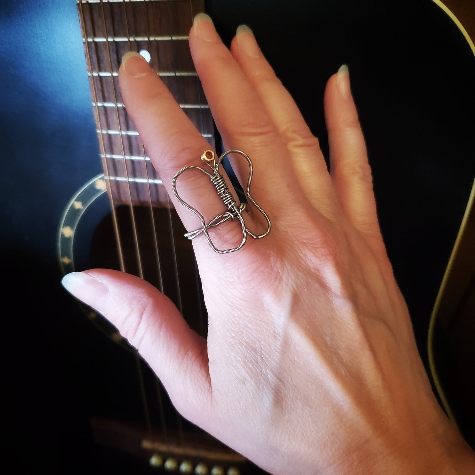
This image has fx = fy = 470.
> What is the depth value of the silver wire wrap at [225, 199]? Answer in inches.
about 6.8 in
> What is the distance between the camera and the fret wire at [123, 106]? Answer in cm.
about 22.1 cm
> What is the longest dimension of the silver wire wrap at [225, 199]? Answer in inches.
about 1.5 in
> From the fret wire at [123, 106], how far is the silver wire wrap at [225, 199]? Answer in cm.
about 8.3 cm
